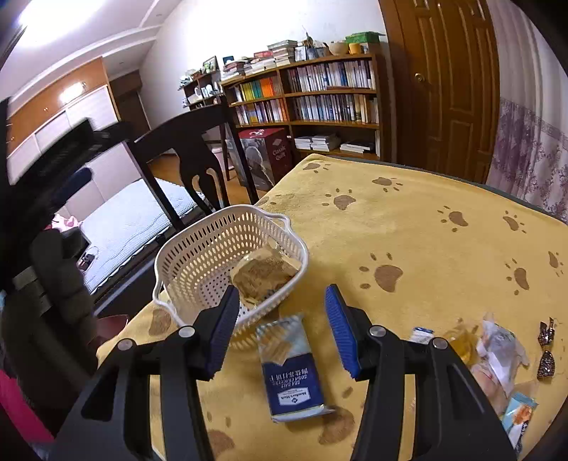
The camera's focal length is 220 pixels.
Between the point at (361, 117) and the point at (259, 344), the more distant from the lens is the point at (361, 117).
Between the point at (150, 206) and the nearby white basket at (185, 248), the more distant from the lens is the point at (150, 206).
Between the soda cracker packet at (293, 372) and the point at (131, 345), the more distant from the lens is the soda cracker packet at (293, 372).
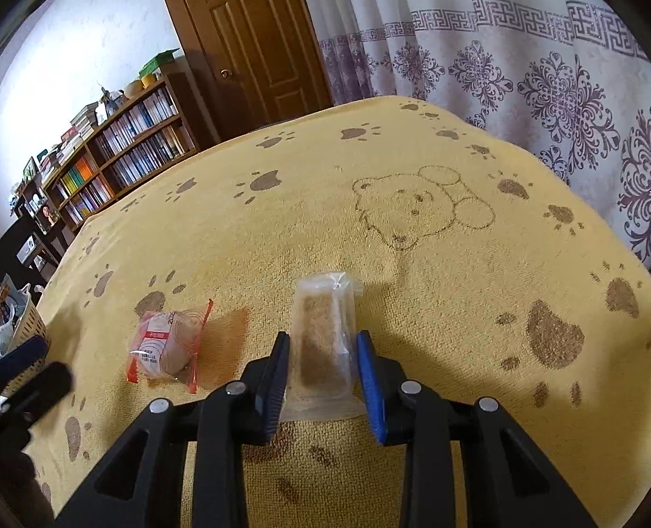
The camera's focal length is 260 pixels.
Between the red-edged wrapped snack at (167, 347) and the yellow paw-print cloth at (410, 132), the more distant from the lens is the yellow paw-print cloth.
Between the point at (345, 276) and the point at (439, 318), the more distant from the lens is the point at (345, 276).
Between the point at (433, 71) and the point at (303, 374), the more distant from the lens is the point at (433, 71).
